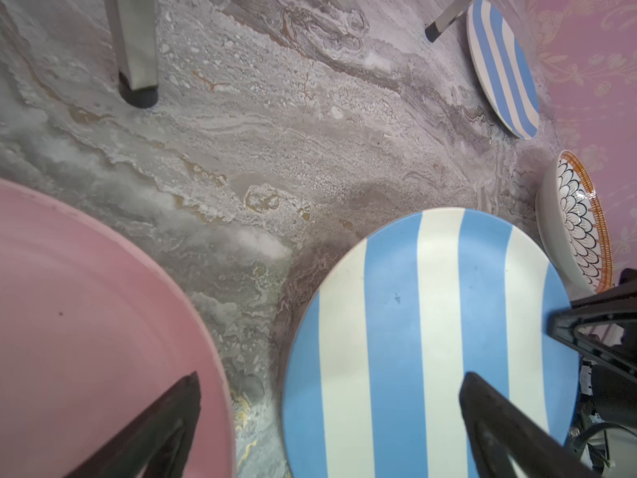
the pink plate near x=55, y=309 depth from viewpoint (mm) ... 109
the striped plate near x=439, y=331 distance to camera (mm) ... 168
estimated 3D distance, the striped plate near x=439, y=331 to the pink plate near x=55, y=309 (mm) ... 191
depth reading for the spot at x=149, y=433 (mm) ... 70
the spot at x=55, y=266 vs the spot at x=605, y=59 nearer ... spot at x=55, y=266
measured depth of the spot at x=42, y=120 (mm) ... 117
